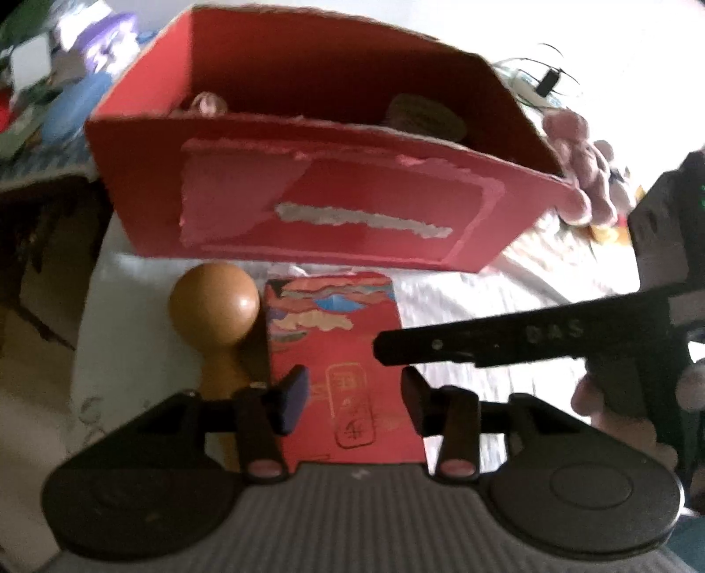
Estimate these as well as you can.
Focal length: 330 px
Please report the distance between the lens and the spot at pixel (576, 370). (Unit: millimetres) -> 297 mm.
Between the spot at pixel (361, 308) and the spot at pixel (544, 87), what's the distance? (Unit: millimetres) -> 706 mm.
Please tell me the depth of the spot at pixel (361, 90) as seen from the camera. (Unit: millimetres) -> 302 mm.
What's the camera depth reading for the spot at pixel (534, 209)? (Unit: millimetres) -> 217 mm.
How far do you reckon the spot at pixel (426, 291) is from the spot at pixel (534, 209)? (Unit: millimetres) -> 113 mm.
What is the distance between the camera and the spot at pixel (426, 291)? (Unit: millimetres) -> 279 mm.
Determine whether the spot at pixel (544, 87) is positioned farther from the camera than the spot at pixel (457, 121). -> Yes.
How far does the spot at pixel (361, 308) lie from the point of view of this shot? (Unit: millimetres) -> 195 mm.
